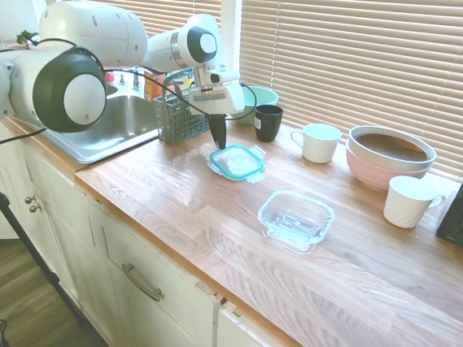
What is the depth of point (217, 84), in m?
0.79
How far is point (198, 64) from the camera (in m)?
0.75
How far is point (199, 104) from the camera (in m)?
0.90
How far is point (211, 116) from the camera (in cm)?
88.0
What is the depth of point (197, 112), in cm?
91.7
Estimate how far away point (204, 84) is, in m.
0.82
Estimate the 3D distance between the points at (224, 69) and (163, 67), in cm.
16.3
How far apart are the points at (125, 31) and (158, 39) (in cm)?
24.4
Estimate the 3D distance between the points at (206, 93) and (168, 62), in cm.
14.8
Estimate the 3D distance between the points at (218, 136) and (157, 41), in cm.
29.5
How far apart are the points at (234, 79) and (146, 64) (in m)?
0.22
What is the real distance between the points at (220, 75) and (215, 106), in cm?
9.4
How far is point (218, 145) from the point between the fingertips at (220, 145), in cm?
1.1
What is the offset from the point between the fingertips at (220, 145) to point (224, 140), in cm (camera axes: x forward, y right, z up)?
-0.9, 0.9, 1.1
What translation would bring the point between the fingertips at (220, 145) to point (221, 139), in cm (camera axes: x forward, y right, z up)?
-1.6, 0.1, 1.5
